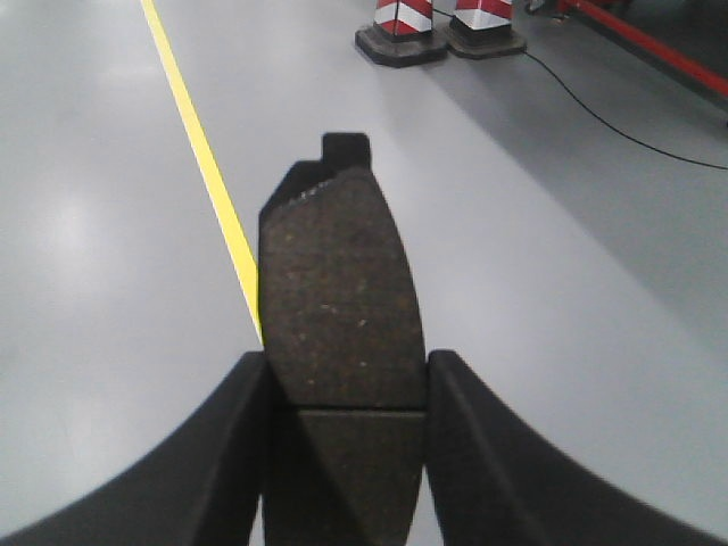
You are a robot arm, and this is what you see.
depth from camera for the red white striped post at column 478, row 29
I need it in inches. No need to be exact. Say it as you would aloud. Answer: One hundred inches
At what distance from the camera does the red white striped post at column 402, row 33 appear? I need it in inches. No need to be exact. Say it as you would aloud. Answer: Ninety-seven inches
